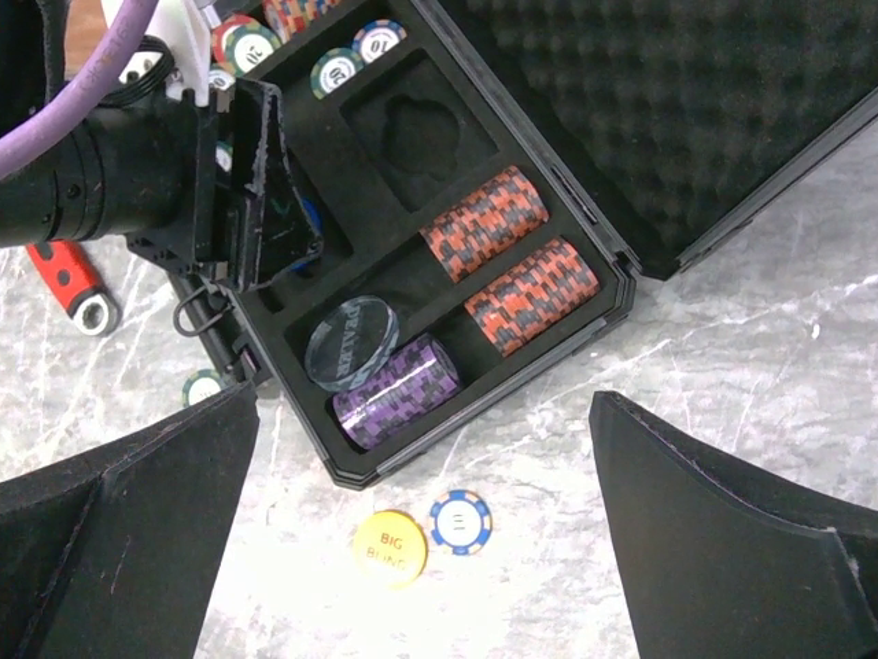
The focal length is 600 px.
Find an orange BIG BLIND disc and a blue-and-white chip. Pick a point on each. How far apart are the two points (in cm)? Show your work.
Orange BIG BLIND disc: pixel (387, 547), depth ≈ 38.9 cm
Blue-and-white chip: pixel (460, 522), depth ≈ 38.2 cm
Difference in the image plane ≈ 5.1 cm
Depth difference = 38.9 − 38.2 = 0.7 cm
Distance = √(difference in the image plane² + depth difference²) = √(5.1² + 0.7²) = 5.1 cm
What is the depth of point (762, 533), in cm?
6.9
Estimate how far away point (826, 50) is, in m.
0.227
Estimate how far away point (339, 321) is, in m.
0.372
